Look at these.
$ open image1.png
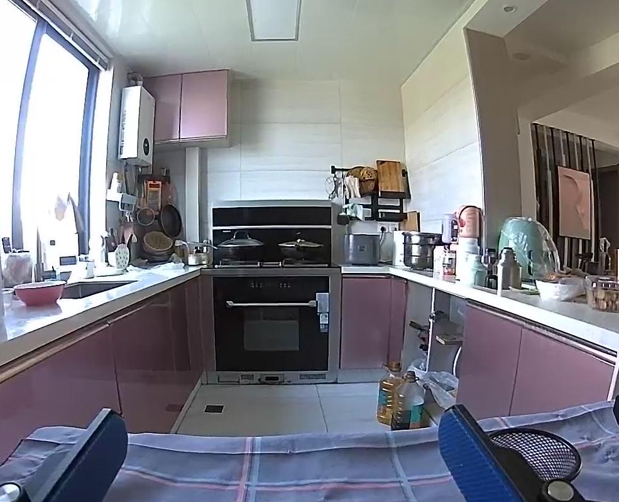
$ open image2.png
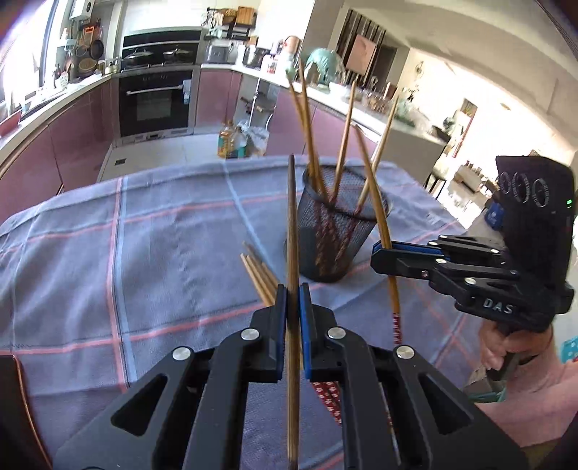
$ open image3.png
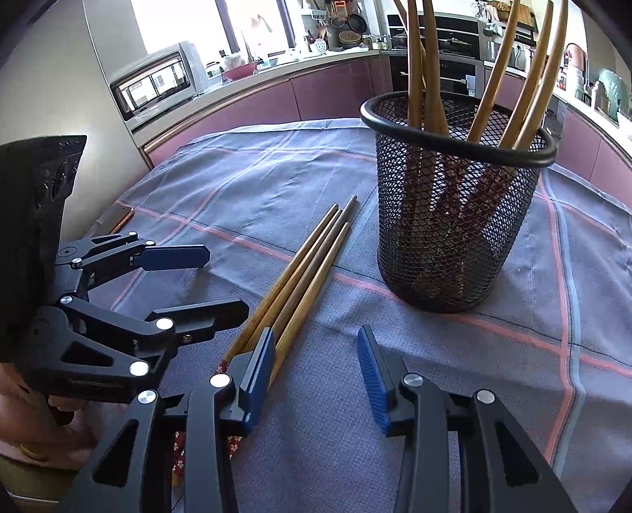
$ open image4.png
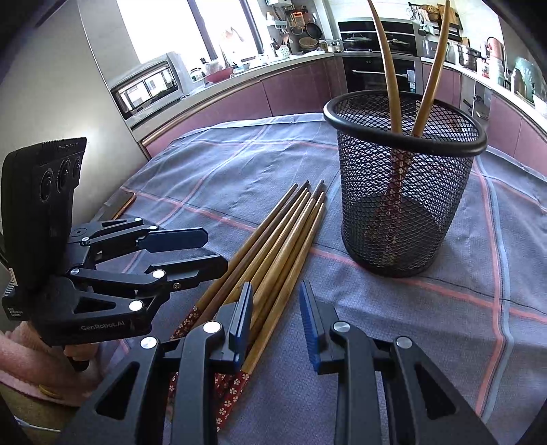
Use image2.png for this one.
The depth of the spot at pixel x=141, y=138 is 170 cm.
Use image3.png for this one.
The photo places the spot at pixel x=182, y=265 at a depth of 17 cm.
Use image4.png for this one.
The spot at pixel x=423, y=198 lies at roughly 7 cm from the camera.
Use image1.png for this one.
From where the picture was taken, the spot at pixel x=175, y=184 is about 284 cm away.
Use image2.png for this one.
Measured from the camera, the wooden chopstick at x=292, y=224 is 16 cm away.
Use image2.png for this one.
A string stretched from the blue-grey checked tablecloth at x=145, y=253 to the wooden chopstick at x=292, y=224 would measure 16 cm.
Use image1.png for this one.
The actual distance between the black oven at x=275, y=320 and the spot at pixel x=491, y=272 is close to 139 cm.
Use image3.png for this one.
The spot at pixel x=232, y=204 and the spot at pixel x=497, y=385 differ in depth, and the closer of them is the spot at pixel x=497, y=385.
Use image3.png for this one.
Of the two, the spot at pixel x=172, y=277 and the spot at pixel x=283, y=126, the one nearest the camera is the spot at pixel x=172, y=277.
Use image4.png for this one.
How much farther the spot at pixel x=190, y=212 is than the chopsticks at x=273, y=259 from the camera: 7 cm.
